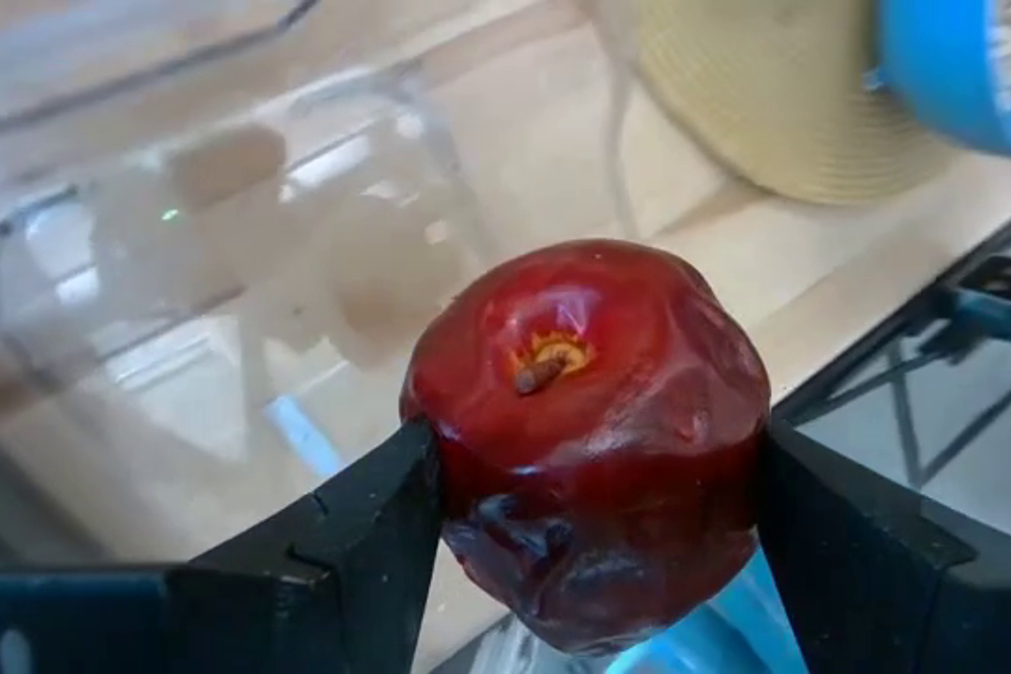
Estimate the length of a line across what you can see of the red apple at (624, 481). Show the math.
Actual size: about 6.7 cm
Opposite edges: (485, 273), (703, 600)
Apparent size = sqrt((703 - 485)^2 + (600 - 273)^2) = 393 px
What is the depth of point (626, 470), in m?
0.088
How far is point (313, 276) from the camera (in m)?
0.209
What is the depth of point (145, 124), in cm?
17.7
